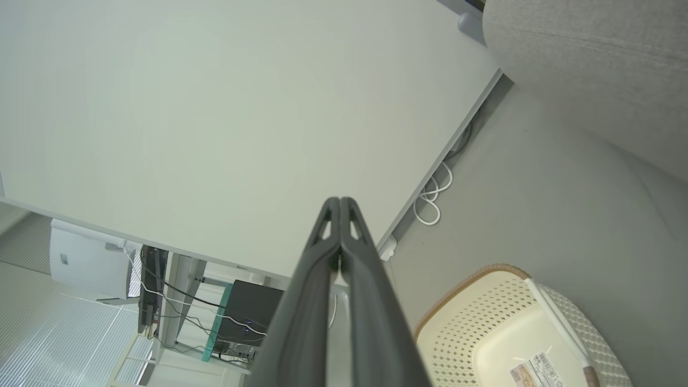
At what distance from the camera does the spot at pixel (556,56) appear (metres)?

Close to 0.235 m.

At what distance from the camera does the spot at pixel (613,101) appear (metres)?

It's 0.204 m away.

Is the spot at pixel (390,137) further back in the scene than the spot at pixel (145,238)? (yes/no)

no

If I'm looking through this camera, how far away is the spot at pixel (379,163) (metres)?

I'd say 0.770 m.

Camera-to-spot at pixel (527,108) range (metres)?

0.632 m, roughly.

